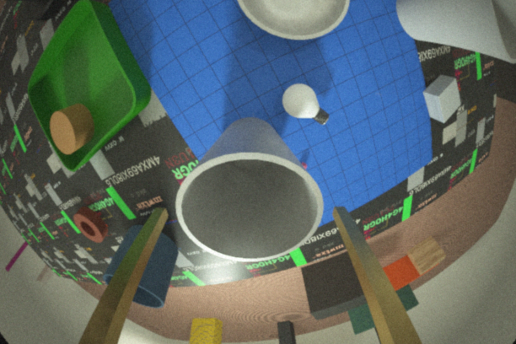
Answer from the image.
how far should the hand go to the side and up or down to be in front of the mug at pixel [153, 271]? The horizontal and vertical correction to target the mug at pixel [153, 271] is 11.8cm left and 13.8cm down.
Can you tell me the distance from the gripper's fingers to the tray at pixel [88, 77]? Distance from the fingertips to the tray at pixel [88, 77]: 20.7cm.
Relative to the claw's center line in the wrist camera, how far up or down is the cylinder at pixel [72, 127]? Relative to where the jaws point in the wrist view, the cylinder at pixel [72, 127] is 3.1cm up.
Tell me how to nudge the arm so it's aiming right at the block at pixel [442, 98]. To point right at the block at pixel [442, 98], I need to shift 19.8cm right and 5.6cm up.
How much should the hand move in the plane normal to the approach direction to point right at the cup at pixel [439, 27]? Getting the TCP in line with the cup at pixel [439, 27] takes 14.8cm right and 11.7cm up.
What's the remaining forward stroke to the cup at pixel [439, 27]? Projected onto the approach axis, the distance from the fingertips to the cup at pixel [439, 27] comes to 4.6cm.
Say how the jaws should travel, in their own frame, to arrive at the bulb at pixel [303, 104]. Getting the fingertips onto the bulb at pixel [303, 104] requires moving 3.9cm right, 3.9cm up and 7.0cm forward.
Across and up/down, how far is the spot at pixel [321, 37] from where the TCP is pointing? To aim the arm at the spot at pixel [321, 37], jog it 6.0cm right and 9.4cm up.
